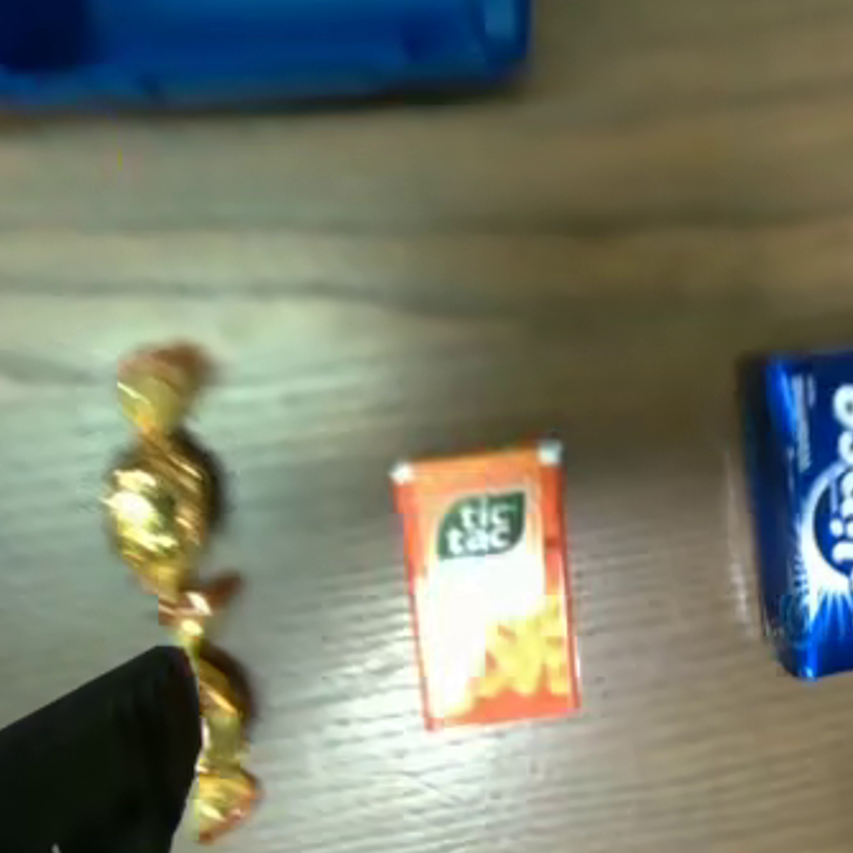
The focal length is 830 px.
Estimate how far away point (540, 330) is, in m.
0.20
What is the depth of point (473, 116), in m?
0.19
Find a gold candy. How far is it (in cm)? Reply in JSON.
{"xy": [162, 481], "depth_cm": 17.7}
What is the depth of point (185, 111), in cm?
18.1
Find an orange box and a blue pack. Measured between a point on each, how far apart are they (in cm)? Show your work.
Orange box: pixel (478, 501), depth ≈ 18.0 cm
Blue pack: pixel (831, 402), depth ≈ 18.1 cm
Gap in the image plane ≈ 8.0 cm
Depth gap = 18.1 - 18.0 = 0.1 cm
Straight-line distance = √(gap in the image plane² + depth gap²) = √(8.0² + 0.1²) = 8.0 cm
